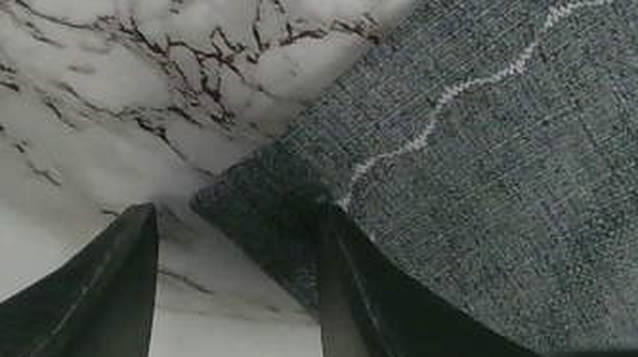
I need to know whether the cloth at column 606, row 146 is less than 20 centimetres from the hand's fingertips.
Yes
